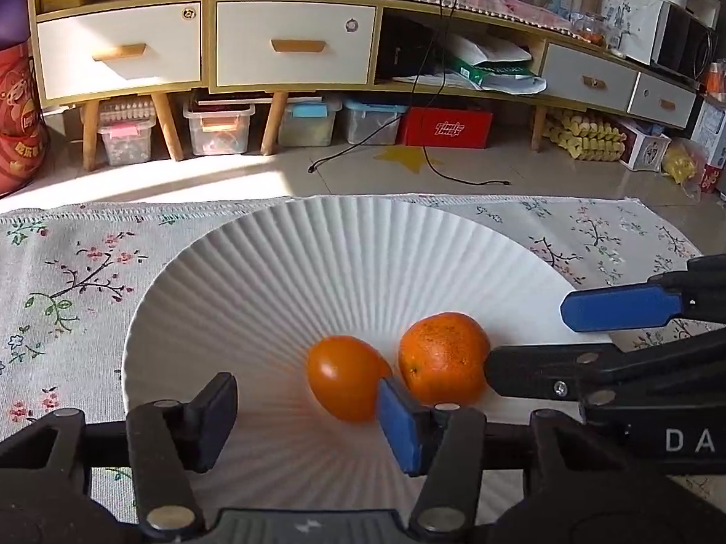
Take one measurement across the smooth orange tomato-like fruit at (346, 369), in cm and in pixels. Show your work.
Real size ≈ 3.0 cm
Endpoints: (329, 412), (359, 339)
Size in the image = √((359 − 329)² + (412 − 339)²) = 79 px
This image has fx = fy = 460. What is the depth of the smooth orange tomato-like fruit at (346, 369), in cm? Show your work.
Distance = focal length × real size ÷ size in the image = 460 × 3.0 ÷ 79 = 17.5 cm
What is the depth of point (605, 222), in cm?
36.1
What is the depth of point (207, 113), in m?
1.003
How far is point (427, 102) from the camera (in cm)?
114.3
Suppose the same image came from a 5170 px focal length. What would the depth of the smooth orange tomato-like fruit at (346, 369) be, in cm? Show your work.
Distance = focal length × real size ÷ size in the image = 5170 × 3.0 ÷ 79 = 196.3 cm
